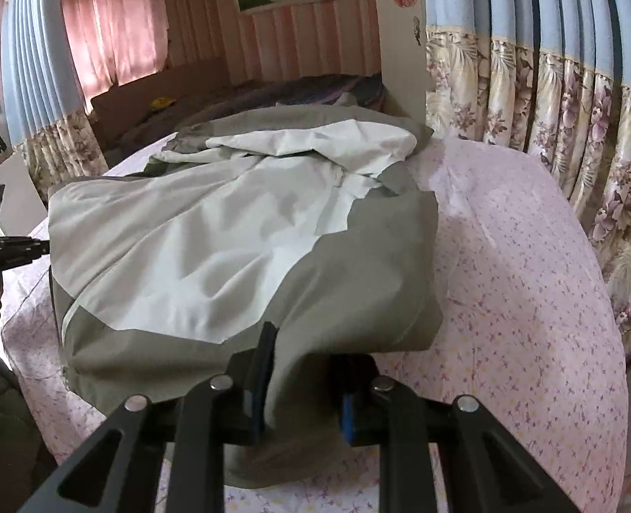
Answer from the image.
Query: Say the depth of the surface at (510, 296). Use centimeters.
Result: About 20.4 cm.
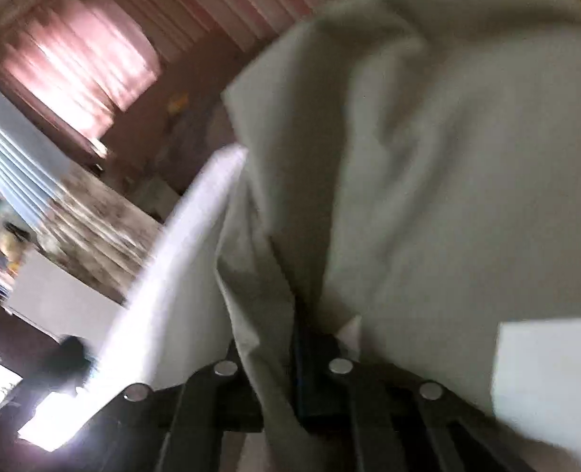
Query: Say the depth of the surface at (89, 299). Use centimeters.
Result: About 119.1 cm.
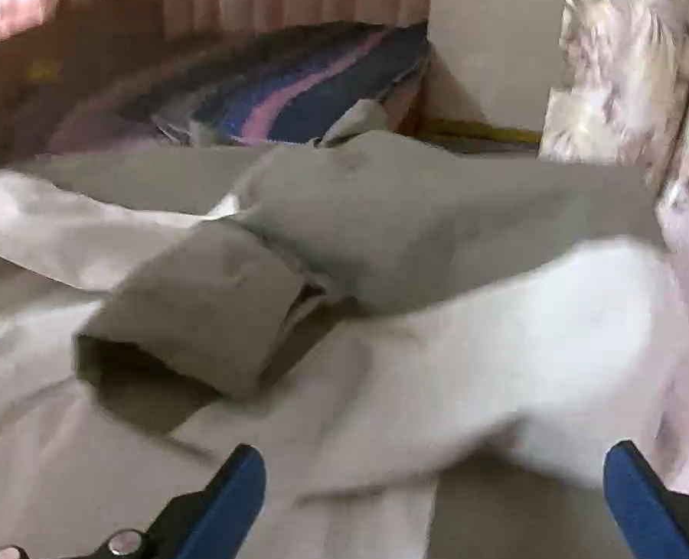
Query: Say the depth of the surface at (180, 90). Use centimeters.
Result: About 161.6 cm.
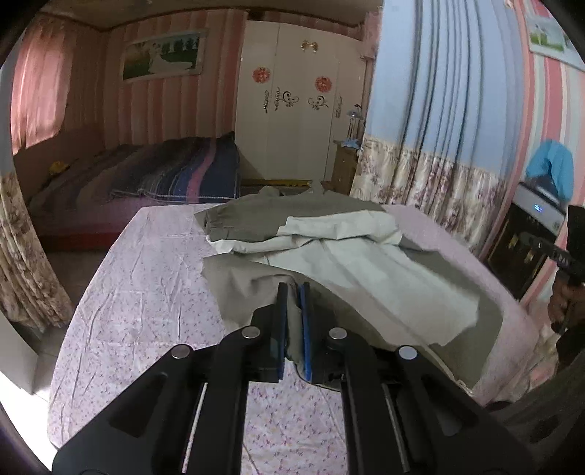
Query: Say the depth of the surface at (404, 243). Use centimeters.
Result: About 53.9 cm.
